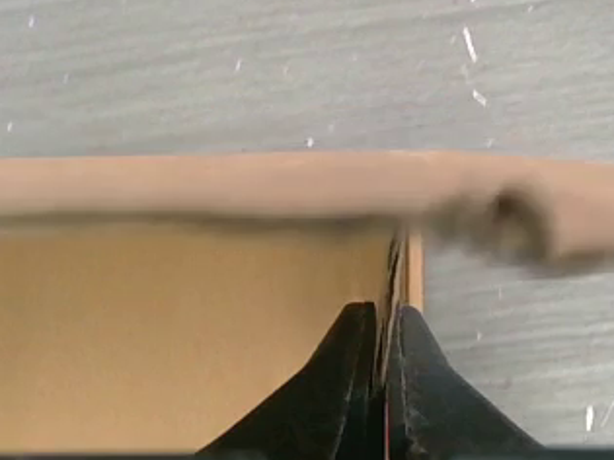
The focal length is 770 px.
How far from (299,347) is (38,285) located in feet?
0.376

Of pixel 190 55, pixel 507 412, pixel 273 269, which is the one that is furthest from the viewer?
pixel 190 55

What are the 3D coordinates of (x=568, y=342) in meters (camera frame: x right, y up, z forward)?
(0.106, -0.046, 0.302)

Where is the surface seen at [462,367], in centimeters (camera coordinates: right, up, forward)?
(6.3, -5.6, 30.5)

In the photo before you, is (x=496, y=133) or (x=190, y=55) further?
(x=190, y=55)

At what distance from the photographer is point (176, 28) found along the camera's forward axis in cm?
36.3

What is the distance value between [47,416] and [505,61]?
24.7cm

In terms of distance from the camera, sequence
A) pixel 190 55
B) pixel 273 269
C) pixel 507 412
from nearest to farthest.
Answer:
pixel 507 412
pixel 273 269
pixel 190 55

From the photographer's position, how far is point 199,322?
32.5 centimetres

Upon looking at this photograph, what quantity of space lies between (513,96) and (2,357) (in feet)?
0.801

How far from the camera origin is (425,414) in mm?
91

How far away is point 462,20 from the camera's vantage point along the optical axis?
346mm

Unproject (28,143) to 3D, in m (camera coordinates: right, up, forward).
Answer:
(-0.124, 0.039, 0.356)

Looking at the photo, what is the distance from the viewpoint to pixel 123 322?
1.079 feet

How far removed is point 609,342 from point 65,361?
22.3 cm

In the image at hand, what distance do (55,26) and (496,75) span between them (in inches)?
8.13

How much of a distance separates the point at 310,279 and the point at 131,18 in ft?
0.504

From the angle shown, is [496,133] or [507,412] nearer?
[507,412]

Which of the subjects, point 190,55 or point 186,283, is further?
point 190,55

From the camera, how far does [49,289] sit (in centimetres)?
33.5

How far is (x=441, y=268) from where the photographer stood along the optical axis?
317mm

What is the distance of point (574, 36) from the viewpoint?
0.337 meters

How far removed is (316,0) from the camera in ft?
1.176
